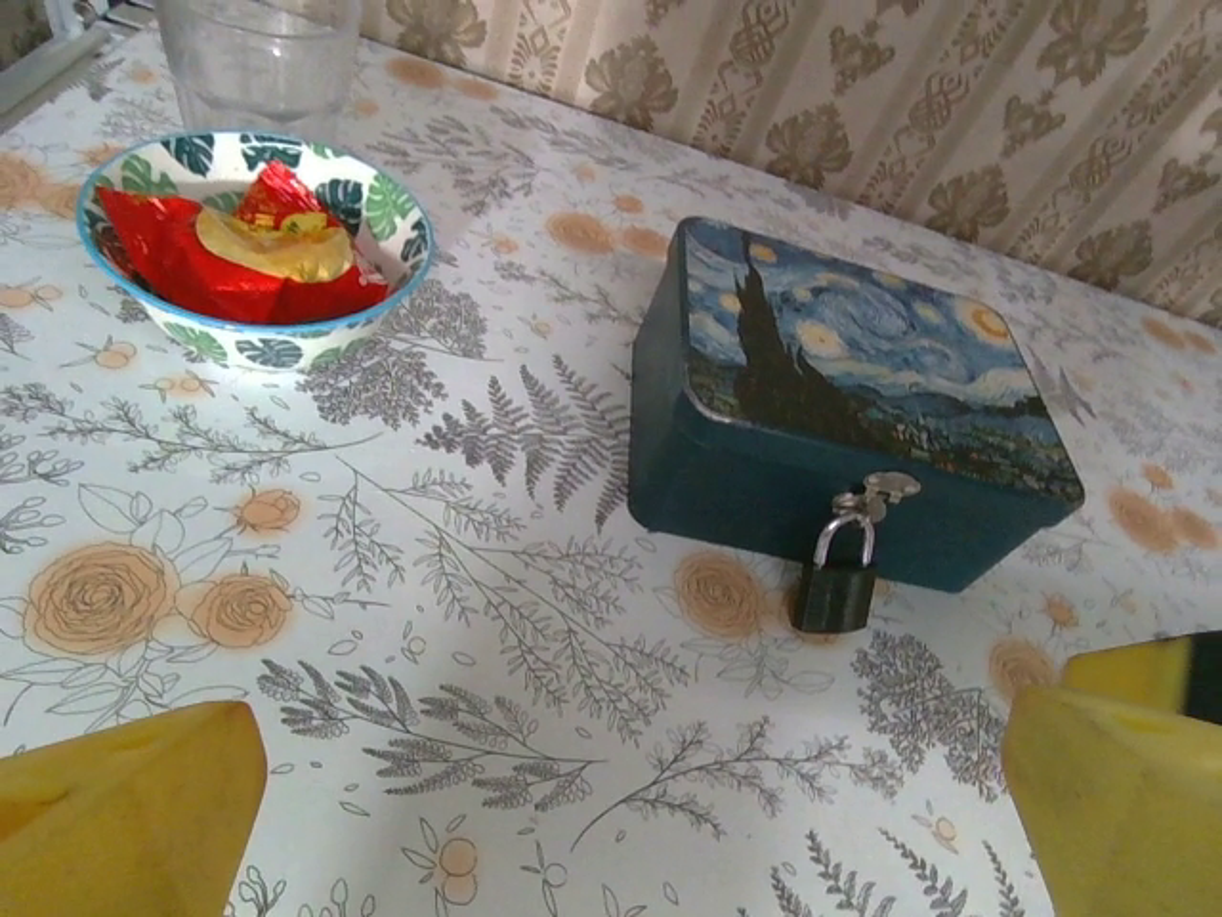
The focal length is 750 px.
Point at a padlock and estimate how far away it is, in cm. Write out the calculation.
Location: (833, 591)
Edges: (826, 634), (849, 512)
Size in the image = √((849 − 826)² + (634 − 512)²) = 124 px
True size ≈ 4.9 cm
Distance = focal length × true size ÷ size in the image = 750 × 4.9 ÷ 124 = 29.6 cm
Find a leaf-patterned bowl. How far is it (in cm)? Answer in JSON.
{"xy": [210, 167], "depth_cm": 30.5}
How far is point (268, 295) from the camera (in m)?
0.267
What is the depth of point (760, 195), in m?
0.538
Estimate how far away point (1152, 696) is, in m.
0.166
